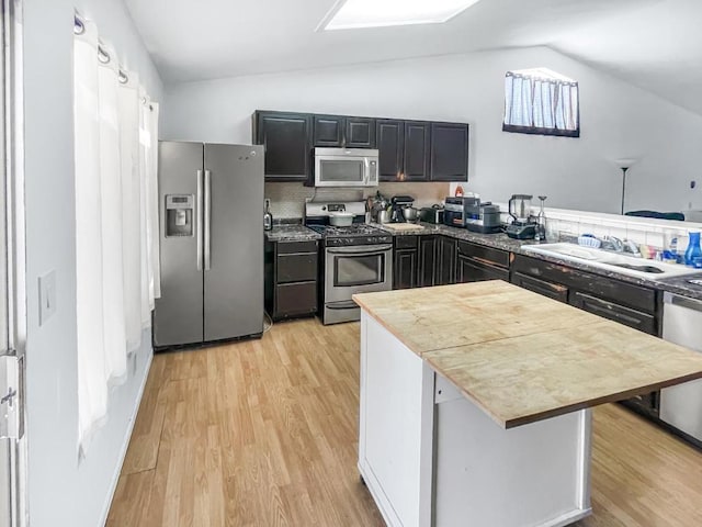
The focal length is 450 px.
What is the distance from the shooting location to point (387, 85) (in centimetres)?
515

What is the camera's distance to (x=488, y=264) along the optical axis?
12.8 feet

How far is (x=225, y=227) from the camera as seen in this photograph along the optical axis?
3.73 metres

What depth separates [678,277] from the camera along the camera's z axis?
260 cm

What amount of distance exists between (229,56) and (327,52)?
0.89 m

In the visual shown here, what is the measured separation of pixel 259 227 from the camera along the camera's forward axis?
12.8 feet

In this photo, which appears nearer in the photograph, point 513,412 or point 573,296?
point 513,412

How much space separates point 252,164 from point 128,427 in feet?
7.18

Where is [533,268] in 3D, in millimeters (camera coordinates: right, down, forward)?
(1361, 37, 3377)

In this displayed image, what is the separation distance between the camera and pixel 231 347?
382 cm

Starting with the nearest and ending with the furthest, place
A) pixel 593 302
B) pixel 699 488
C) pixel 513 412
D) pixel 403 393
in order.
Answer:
pixel 513 412, pixel 403 393, pixel 699 488, pixel 593 302

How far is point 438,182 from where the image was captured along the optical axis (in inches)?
217

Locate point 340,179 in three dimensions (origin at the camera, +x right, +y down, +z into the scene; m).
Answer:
(-0.11, -0.85, 4.61)

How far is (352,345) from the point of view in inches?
154

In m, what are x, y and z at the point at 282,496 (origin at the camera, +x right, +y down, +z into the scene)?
(-0.30, 1.04, 2.01)

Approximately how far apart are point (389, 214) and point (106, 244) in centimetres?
366

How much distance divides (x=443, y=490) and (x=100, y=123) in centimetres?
184

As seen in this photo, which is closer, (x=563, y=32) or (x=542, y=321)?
(x=542, y=321)

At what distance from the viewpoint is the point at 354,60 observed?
4.70m

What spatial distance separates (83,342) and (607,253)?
3.33 metres

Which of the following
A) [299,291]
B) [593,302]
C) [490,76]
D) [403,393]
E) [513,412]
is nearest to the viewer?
[513,412]

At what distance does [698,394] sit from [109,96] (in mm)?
3142

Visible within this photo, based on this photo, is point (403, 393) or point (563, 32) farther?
point (563, 32)
